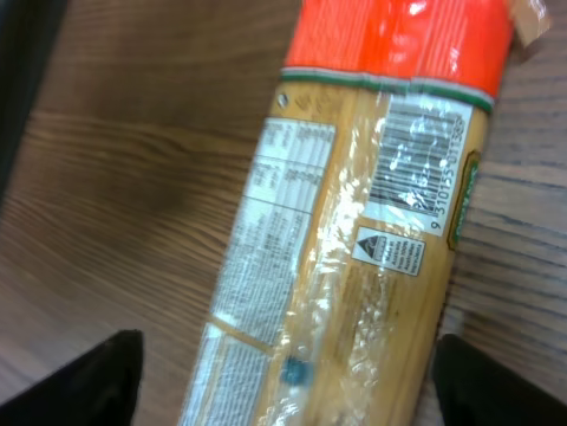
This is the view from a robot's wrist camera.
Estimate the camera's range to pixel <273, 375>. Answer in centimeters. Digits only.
13.0

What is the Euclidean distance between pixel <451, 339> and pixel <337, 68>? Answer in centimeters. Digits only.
10.0

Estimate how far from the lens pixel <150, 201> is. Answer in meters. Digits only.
0.223

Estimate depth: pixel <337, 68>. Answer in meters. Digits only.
0.141

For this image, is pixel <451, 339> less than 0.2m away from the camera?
yep

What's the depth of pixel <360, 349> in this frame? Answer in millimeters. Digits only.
121

